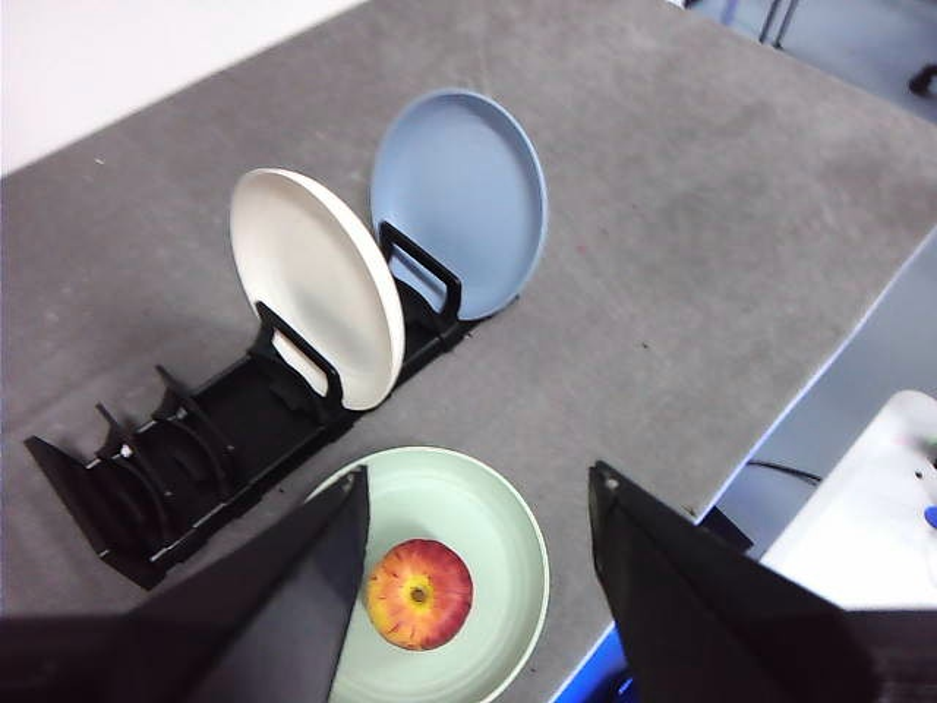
In order to align with the apple, should the arm translate left or right? Reply in plain English.
Confirmed: left.

In order to align with the cream-white plate at 315,286, should the arm translate left or right? Reply in plain English.
Confirmed: left.

What is the current distance between the fingertips and the green plate at 491,513? No need to be exact. Reply in plain English.
About 16 in from the green plate at 491,513.

Am I supposed to move up or down in my camera frame to point at the apple? Reply in plain English.
Looks like down.

Is the gripper going to be short of the cream-white plate at 315,286 even after moving 8.1 in in the direction it points?
yes

Along the approach vector, what's the offset from the TCP to the apple? No need to be exact. Reply in plain English.
9 in forward.

